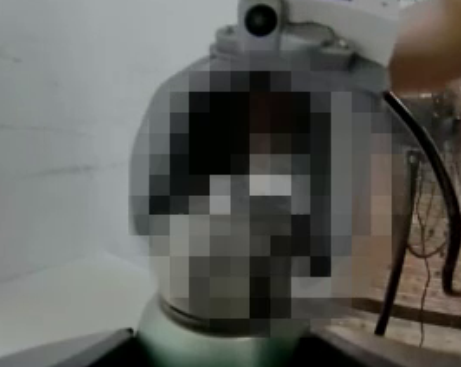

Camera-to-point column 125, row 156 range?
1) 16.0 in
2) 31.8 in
1
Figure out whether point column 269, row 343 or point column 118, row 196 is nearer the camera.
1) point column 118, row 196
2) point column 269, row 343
2
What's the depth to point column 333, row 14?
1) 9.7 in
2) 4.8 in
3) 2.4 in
2
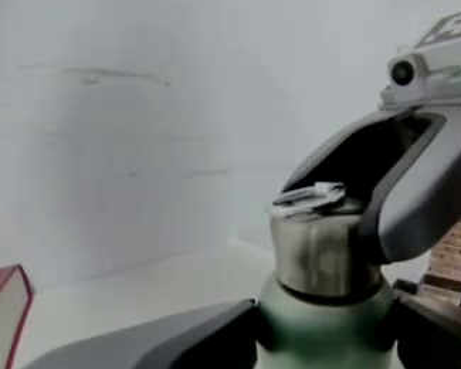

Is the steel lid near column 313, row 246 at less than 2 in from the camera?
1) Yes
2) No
2
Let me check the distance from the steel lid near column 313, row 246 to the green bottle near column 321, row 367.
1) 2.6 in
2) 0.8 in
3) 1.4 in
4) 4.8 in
1
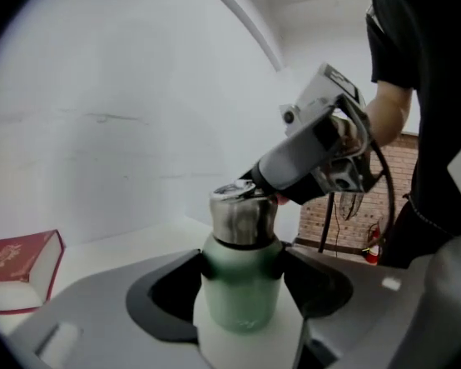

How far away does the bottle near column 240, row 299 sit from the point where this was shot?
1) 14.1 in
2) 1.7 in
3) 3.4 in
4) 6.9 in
3
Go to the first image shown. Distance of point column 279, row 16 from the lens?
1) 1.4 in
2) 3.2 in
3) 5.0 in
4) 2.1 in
3
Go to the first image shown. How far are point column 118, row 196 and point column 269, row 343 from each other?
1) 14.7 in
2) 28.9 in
1
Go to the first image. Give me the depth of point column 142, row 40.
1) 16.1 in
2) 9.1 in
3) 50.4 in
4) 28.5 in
1
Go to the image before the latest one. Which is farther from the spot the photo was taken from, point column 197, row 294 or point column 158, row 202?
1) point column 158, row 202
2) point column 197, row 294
1
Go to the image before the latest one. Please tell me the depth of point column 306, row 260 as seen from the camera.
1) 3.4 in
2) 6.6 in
1
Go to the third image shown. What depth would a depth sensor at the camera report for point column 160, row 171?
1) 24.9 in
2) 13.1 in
2
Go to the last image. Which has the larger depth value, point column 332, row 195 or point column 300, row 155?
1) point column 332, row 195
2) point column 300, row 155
1
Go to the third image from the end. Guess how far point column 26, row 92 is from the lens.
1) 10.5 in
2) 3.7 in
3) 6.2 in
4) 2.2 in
1
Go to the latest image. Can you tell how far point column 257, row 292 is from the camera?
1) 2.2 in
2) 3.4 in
2
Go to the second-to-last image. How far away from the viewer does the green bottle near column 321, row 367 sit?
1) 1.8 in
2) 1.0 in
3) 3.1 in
3
